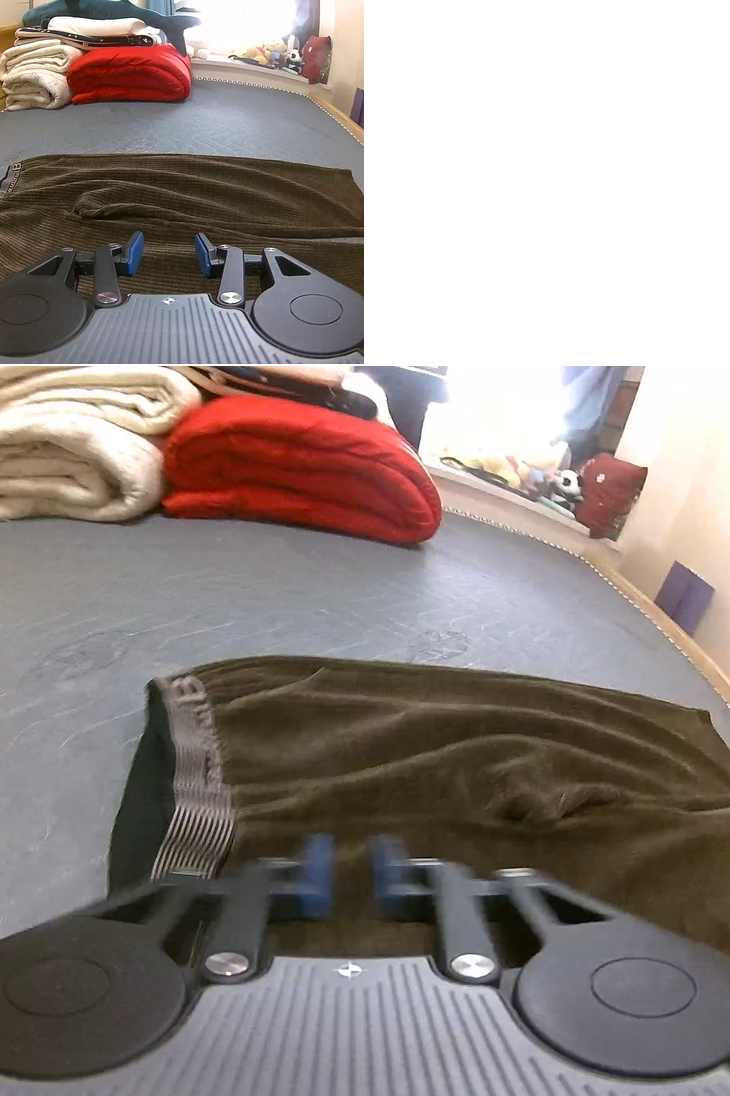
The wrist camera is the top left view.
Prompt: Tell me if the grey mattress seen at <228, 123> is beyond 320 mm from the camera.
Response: yes

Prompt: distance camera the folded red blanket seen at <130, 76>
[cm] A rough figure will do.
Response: 81 cm

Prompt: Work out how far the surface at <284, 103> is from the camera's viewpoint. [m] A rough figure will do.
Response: 0.98 m

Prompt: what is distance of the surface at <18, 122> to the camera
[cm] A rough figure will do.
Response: 76 cm

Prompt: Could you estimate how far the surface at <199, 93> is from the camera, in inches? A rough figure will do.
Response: 40 in

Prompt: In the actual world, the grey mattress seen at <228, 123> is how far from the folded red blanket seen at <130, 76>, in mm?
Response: 465 mm

